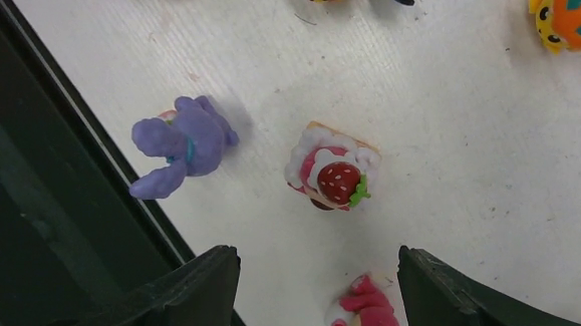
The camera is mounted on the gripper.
### For an observer opposite the camera and looking at it, does the purple toy located at 183,139 appear to the right of the strawberry cake toy located at 333,170?
(1) yes
(2) no
1

### A tool is carried from the purple toy located at 183,139 straight over to the strawberry cake toy located at 333,170. Does it head left or right in the picture?
(1) right
(2) left
1

